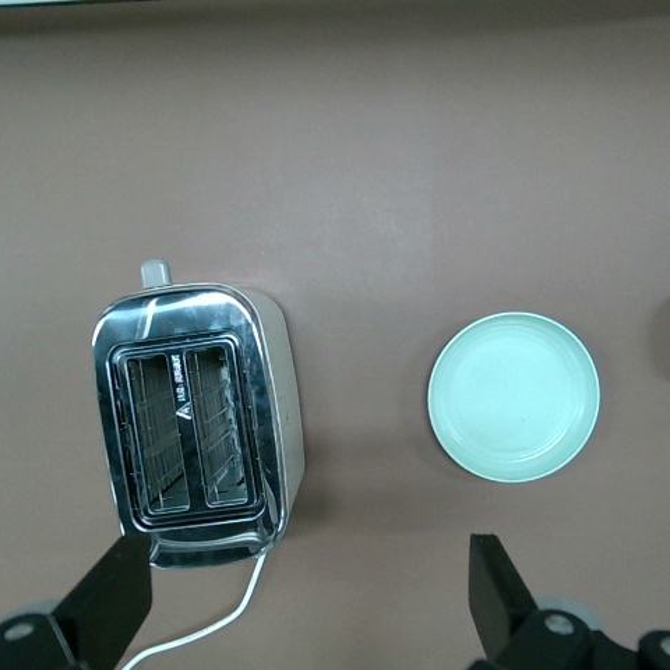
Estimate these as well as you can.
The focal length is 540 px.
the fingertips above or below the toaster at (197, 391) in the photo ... below
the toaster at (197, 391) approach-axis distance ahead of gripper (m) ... 0.329
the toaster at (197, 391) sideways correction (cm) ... 12.6 left
